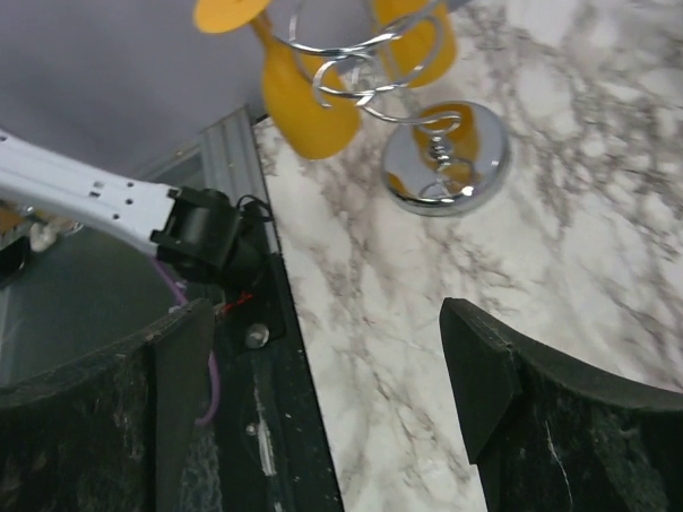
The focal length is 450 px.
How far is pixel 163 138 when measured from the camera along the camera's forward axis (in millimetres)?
710

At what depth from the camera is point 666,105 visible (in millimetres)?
430

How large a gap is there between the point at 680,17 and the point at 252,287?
556 mm

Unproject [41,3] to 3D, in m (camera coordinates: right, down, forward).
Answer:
(-0.345, -0.290, 0.508)

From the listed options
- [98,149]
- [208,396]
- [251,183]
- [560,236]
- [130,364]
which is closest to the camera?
[130,364]

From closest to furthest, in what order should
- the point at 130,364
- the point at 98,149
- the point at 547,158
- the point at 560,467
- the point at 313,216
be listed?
1. the point at 560,467
2. the point at 130,364
3. the point at 547,158
4. the point at 313,216
5. the point at 98,149

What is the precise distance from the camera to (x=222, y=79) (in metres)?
0.653

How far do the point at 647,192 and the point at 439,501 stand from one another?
0.336 metres

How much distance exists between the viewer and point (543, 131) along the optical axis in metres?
0.474

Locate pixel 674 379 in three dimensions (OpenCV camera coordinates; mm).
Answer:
(261, 97, 343)

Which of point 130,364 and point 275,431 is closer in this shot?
point 130,364

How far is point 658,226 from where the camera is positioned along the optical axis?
0.391 meters

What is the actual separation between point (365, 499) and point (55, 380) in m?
0.382

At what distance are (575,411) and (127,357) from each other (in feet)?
0.277

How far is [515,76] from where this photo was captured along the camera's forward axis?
1.699ft

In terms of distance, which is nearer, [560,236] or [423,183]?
[560,236]

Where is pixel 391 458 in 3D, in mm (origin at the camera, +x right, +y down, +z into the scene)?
(46, 185, 406)

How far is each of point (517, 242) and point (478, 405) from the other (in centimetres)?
36.0

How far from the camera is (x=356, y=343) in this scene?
46.5 centimetres

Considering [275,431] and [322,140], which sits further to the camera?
[275,431]

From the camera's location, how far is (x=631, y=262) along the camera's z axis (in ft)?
1.273

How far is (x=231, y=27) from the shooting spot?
1.038 feet

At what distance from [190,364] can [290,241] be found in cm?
43.5
